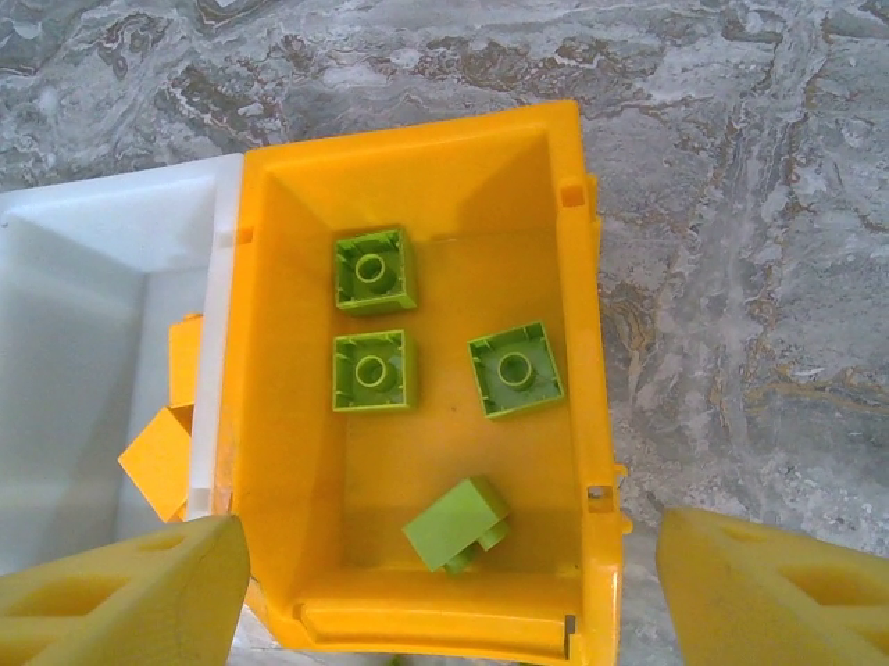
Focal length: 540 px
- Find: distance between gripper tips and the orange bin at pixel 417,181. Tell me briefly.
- Around 143 millimetres to the orange bin at pixel 417,181.
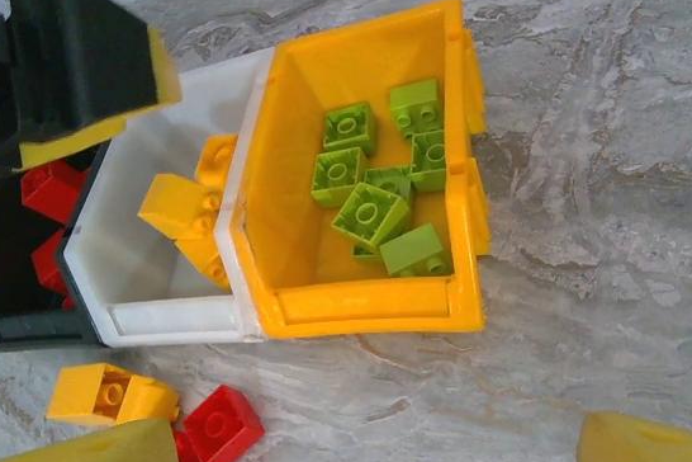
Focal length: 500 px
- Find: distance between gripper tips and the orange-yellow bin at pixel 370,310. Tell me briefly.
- Around 157 millimetres to the orange-yellow bin at pixel 370,310.
